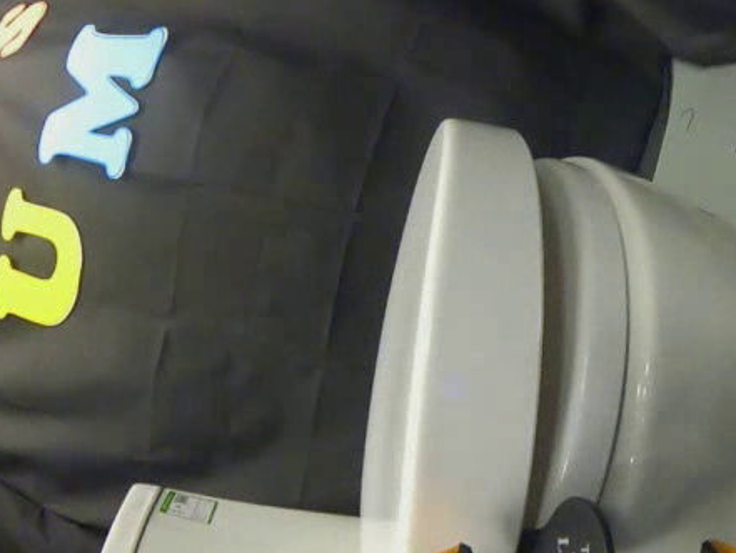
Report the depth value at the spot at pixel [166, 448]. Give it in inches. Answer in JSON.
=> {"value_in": 44.4}
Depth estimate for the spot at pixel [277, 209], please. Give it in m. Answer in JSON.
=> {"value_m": 1.031}
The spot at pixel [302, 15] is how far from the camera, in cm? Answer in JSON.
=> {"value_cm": 97.0}
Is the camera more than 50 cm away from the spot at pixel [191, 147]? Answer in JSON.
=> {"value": true}
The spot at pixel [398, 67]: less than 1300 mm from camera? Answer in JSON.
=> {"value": true}
